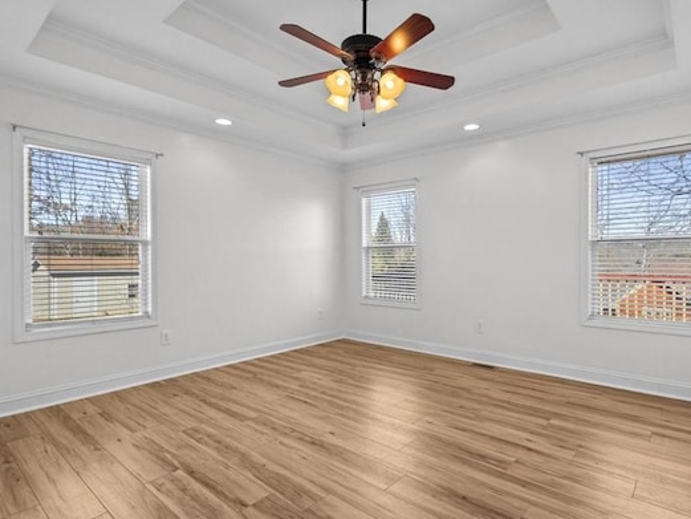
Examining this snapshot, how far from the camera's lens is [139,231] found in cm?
410

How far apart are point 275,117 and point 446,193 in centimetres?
209

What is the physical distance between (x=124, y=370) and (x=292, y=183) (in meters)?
2.79

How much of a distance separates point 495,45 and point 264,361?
3.83 metres

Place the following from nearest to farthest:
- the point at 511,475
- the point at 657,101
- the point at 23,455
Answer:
the point at 511,475 < the point at 23,455 < the point at 657,101

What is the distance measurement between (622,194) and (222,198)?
3.99 meters

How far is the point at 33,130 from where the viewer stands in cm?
346

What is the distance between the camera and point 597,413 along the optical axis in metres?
3.01

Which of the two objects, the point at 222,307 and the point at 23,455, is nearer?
the point at 23,455

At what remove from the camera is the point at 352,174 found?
5.89m

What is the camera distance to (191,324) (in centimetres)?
442

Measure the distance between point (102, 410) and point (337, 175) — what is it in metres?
3.94

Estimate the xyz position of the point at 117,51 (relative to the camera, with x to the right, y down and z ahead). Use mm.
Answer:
(-1741, -1599, 3318)

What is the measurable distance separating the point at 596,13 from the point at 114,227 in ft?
13.8

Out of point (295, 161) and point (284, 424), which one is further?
point (295, 161)

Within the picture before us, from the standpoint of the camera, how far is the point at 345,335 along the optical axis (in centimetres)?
599

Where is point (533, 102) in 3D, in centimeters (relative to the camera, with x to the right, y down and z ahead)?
(168, -139, 361)

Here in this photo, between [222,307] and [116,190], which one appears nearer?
[116,190]

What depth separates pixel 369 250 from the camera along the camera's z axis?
18.9ft

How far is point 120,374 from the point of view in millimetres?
3911

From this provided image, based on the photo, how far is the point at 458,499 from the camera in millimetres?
1985

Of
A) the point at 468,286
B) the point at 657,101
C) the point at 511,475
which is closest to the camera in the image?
the point at 511,475

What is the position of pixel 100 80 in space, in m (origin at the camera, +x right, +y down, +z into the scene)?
(-1.88, -1.38, 3.33)
